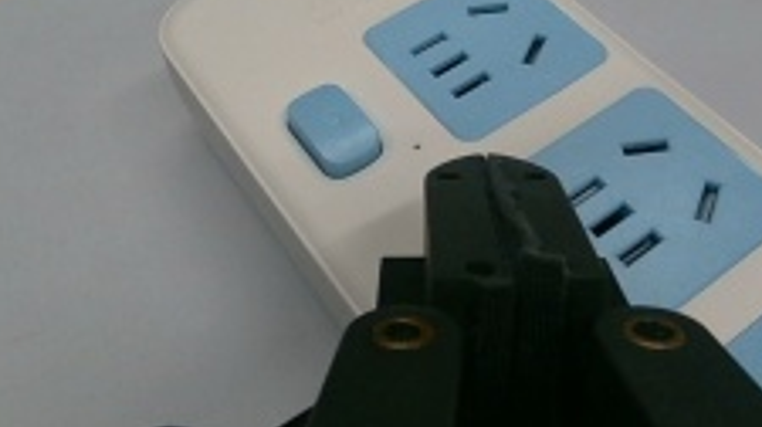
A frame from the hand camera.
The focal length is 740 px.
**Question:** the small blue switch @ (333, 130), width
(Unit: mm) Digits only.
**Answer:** 12

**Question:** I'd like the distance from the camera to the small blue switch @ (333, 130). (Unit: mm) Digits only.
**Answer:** 125

